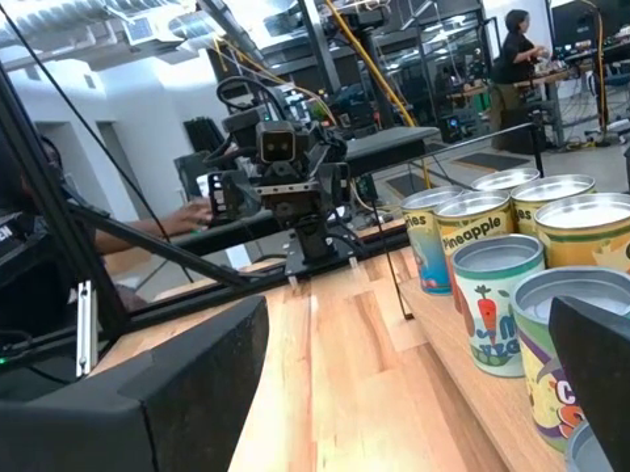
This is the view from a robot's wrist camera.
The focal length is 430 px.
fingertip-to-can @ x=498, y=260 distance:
0.209 metres
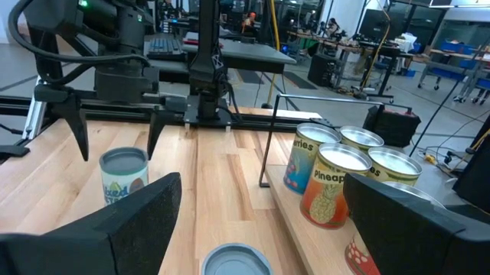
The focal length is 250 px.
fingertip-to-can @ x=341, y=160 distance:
0.230 metres
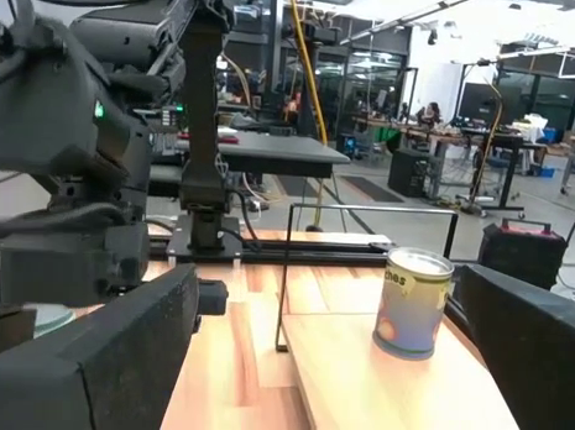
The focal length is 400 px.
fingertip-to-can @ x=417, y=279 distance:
0.305 metres
